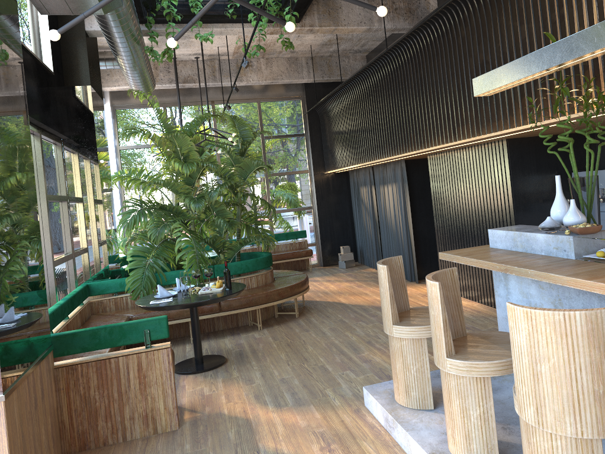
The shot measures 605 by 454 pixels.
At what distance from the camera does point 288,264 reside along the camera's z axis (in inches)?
453

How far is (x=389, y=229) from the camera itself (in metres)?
9.45

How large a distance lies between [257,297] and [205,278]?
2.54 feet

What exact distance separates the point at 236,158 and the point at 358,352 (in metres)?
3.56

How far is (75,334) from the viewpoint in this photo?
13.2ft

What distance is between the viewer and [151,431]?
4140 millimetres

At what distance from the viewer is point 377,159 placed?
27.5 ft

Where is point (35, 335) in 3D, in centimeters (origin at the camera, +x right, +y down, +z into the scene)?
(-171, 69, 364)

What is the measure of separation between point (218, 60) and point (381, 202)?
14.0 ft

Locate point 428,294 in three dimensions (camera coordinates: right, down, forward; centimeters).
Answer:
(70, 37, 290)

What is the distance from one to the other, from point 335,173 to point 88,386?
8.21 meters

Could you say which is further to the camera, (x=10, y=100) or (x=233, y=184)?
(x=233, y=184)

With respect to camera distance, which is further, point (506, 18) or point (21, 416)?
point (506, 18)

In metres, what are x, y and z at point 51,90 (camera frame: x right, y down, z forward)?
(-2.76, -1.51, 5.99)

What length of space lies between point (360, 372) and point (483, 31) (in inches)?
137

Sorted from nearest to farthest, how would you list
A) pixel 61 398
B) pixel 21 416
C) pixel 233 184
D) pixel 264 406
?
1. pixel 21 416
2. pixel 61 398
3. pixel 264 406
4. pixel 233 184

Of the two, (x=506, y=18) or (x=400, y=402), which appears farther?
(x=506, y=18)

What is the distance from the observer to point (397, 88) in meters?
7.23

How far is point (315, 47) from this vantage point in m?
10.0

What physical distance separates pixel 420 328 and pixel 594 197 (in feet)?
5.02

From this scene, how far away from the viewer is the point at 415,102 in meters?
6.65

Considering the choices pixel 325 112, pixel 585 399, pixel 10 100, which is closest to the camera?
pixel 585 399

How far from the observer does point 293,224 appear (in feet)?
38.3
